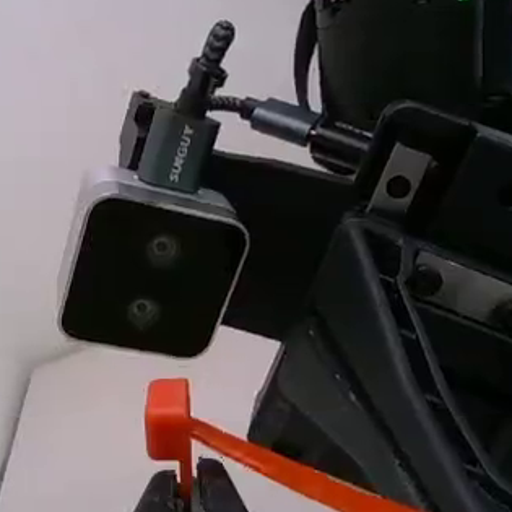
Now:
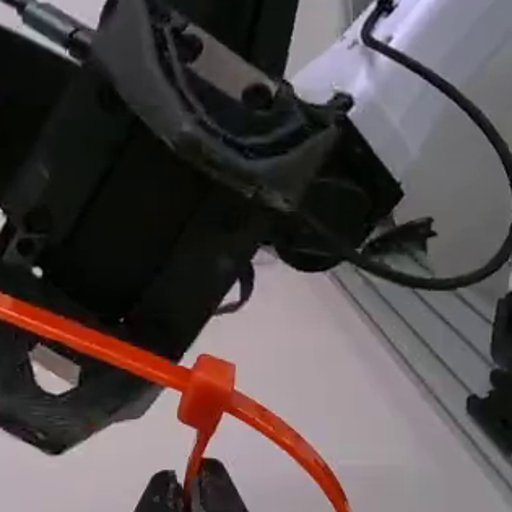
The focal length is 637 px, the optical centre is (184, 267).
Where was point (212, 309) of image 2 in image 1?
moved
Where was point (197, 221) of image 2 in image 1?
moved
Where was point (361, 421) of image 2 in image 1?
hidden
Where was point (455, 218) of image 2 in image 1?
out of view
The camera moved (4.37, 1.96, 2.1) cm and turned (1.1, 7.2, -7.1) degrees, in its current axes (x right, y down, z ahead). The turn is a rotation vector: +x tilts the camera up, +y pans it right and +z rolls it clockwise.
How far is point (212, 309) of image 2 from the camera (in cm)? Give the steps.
In image 1: it moved, so can't triangulate
Estimated depth ≈ 18.8 cm
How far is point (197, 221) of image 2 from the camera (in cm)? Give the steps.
In image 1: it moved, so can't triangulate
Estimated depth ≈ 18.0 cm
